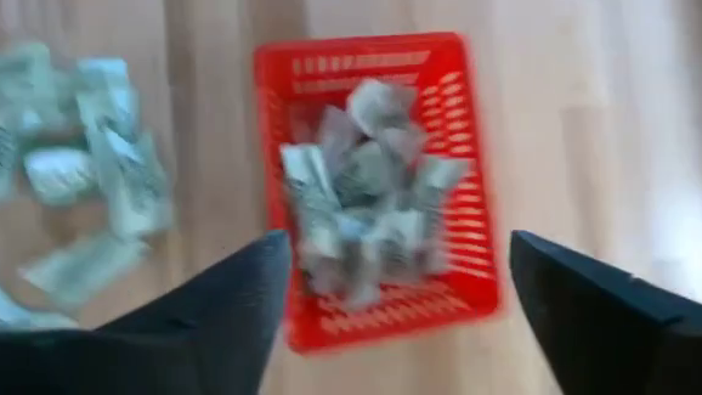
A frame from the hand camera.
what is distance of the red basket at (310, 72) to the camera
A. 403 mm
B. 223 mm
B

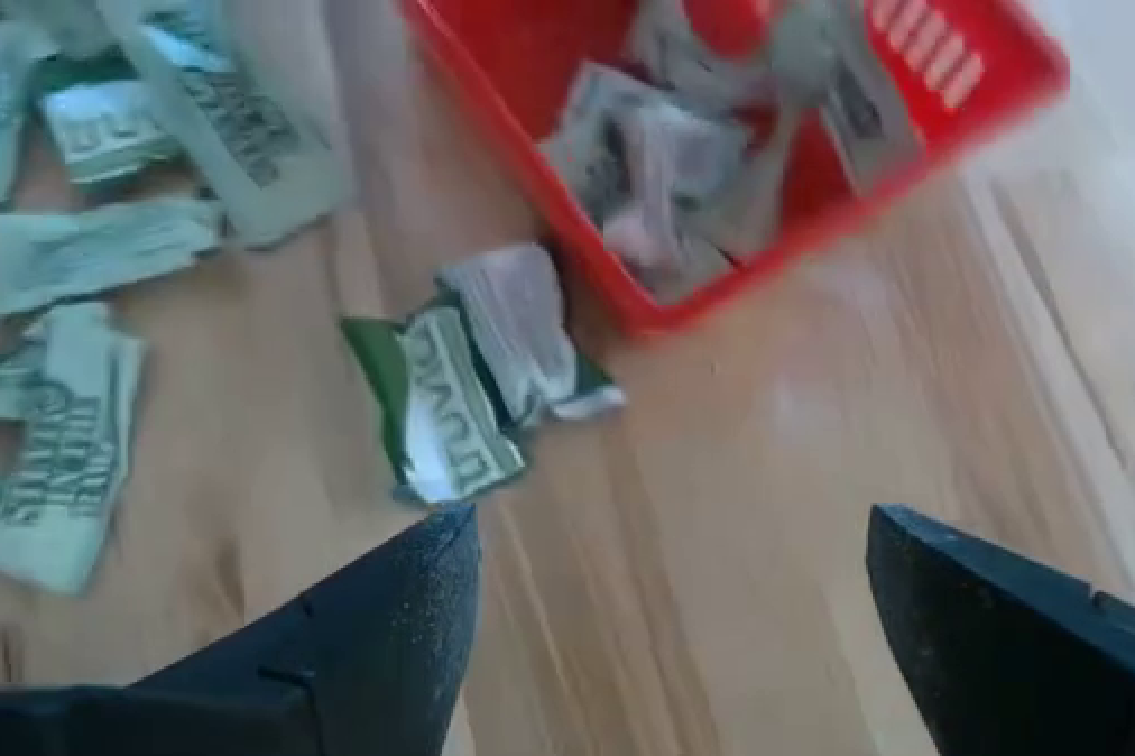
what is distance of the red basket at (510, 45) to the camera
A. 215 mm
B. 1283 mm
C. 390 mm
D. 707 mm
A

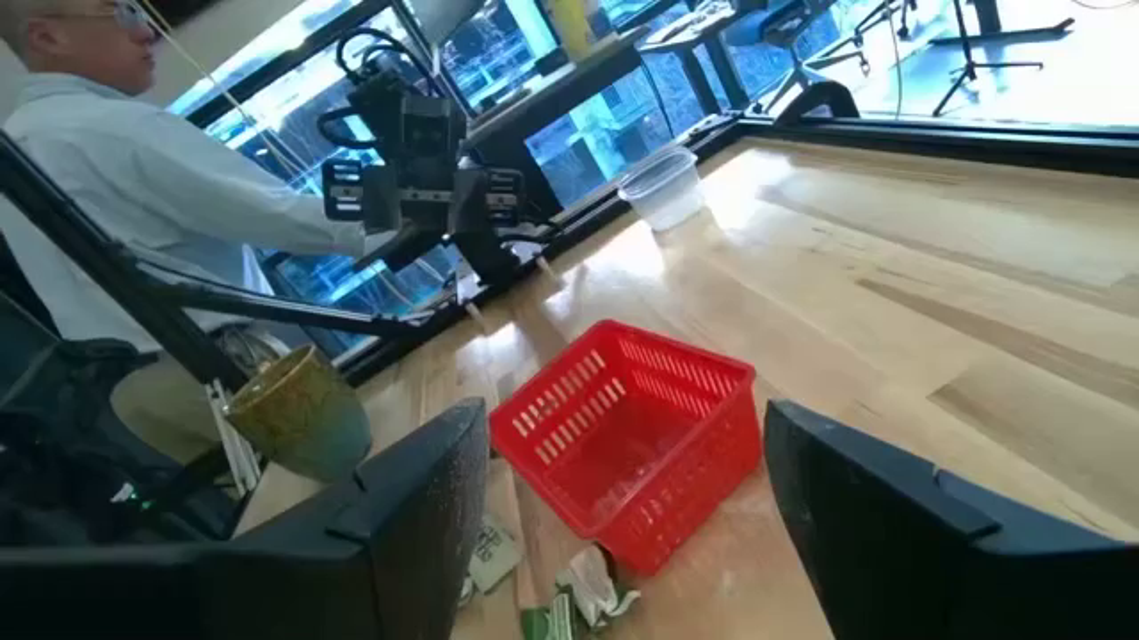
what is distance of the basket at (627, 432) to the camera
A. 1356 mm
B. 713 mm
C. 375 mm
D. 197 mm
C

